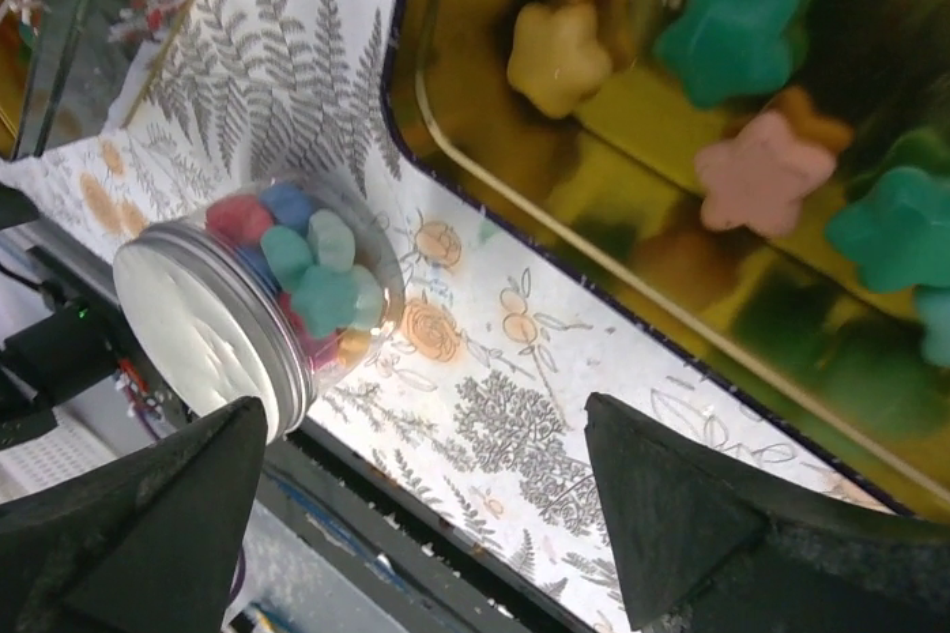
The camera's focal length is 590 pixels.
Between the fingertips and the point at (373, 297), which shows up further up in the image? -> the point at (373, 297)
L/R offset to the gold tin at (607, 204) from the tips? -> right 0.036 m
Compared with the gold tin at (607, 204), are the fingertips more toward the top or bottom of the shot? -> bottom
